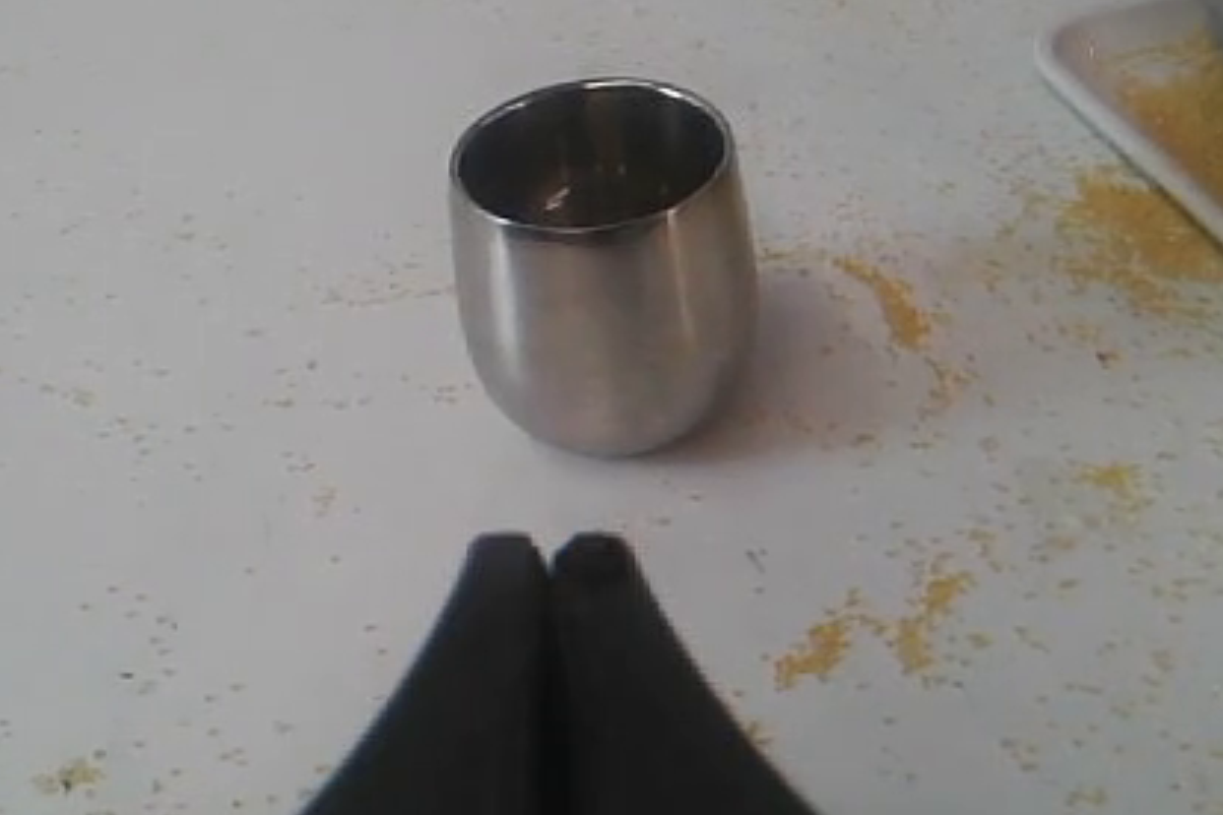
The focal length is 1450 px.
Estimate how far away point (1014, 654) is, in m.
0.294
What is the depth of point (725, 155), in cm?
32.1
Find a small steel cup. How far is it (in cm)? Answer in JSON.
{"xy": [562, 326], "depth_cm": 31.9}
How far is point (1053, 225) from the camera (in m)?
0.411
